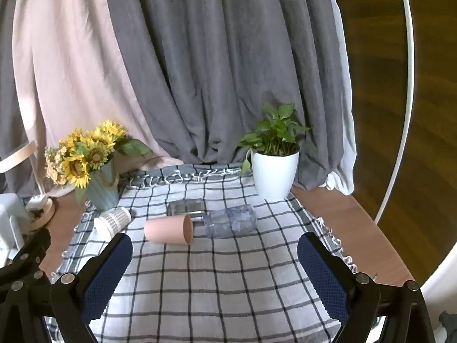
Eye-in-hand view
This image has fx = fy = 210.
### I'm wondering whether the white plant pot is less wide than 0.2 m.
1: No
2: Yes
2: Yes

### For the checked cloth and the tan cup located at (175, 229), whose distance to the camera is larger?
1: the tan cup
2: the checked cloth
1: the tan cup

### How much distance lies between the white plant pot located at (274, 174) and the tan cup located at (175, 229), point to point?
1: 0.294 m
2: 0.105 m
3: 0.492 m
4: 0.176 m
1: 0.294 m

